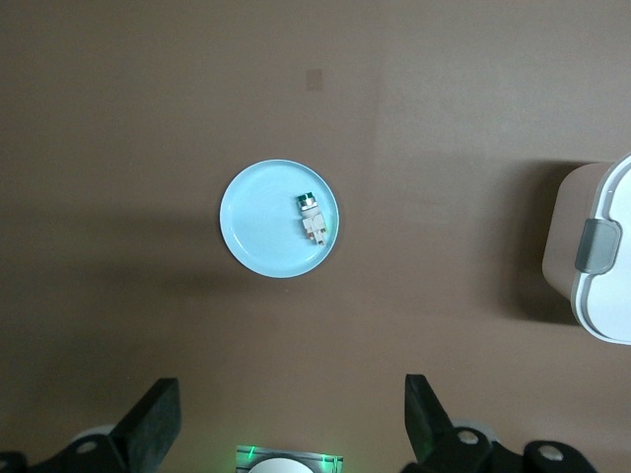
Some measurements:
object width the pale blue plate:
18 cm
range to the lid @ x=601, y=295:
45 cm
